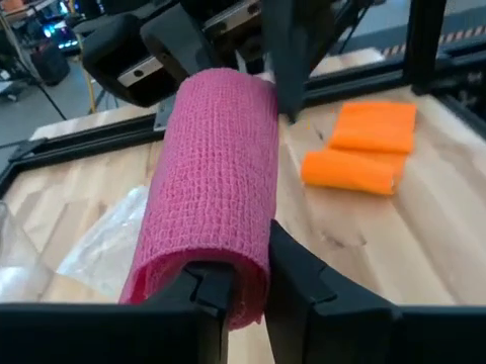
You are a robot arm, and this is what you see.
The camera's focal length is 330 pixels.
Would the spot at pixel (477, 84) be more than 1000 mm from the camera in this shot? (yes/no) No.
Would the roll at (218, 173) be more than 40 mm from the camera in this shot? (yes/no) Yes.
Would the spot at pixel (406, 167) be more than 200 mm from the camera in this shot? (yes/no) Yes.
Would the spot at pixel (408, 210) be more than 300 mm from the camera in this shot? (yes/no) Yes.
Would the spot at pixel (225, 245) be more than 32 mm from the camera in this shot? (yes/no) Yes.
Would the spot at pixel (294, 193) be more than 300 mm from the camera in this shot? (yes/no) Yes.
